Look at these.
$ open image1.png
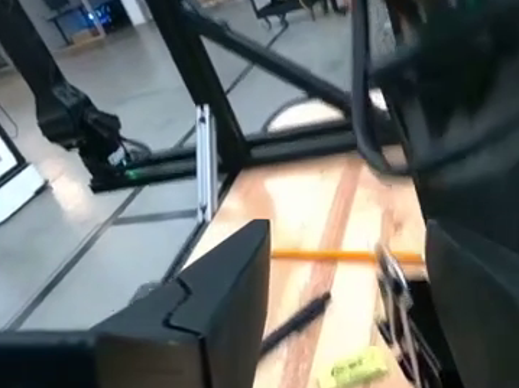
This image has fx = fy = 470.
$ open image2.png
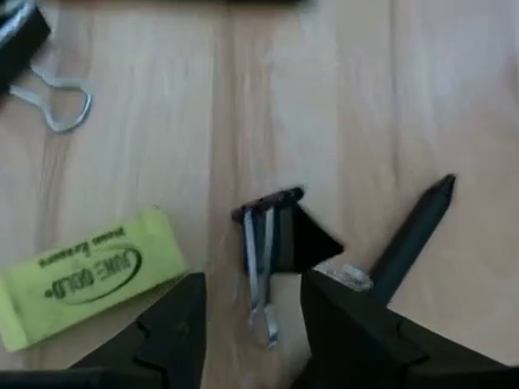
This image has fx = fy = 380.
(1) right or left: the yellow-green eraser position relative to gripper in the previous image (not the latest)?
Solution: right
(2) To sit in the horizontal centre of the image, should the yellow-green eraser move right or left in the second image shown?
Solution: right
